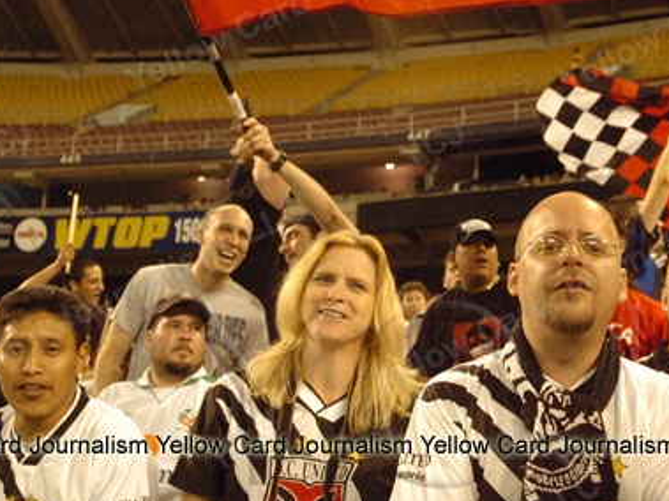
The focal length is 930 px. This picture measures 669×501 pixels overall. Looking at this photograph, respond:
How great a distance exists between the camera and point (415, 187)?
69.7 feet

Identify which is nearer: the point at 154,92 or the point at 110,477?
the point at 110,477

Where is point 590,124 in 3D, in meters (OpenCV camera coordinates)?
(1.74, -0.86, 6.20)

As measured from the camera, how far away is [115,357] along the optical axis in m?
4.32

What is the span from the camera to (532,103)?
19.1 meters

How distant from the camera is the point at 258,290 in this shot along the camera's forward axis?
457 centimetres

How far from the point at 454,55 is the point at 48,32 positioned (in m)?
10.2

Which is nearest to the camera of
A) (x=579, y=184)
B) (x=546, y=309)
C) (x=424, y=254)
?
(x=546, y=309)

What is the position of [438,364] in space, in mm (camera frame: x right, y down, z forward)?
(427, 465, 3803)

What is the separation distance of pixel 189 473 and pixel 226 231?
1774 millimetres

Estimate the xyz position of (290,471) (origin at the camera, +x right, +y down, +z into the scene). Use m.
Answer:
(-0.11, 0.57, 2.47)

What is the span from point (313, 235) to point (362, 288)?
1.85 m

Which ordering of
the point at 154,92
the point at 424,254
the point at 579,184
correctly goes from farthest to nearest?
the point at 154,92 > the point at 424,254 > the point at 579,184

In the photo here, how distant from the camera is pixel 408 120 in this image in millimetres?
20245

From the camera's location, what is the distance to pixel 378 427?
2513 millimetres

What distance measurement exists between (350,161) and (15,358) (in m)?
18.6

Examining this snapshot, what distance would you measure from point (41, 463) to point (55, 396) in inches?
7.2

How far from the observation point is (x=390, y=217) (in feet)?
60.4

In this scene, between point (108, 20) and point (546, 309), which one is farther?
point (108, 20)

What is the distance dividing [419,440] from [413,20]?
20510 millimetres

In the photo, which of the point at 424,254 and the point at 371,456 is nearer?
the point at 371,456

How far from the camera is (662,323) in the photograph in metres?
3.73

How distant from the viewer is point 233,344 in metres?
4.16
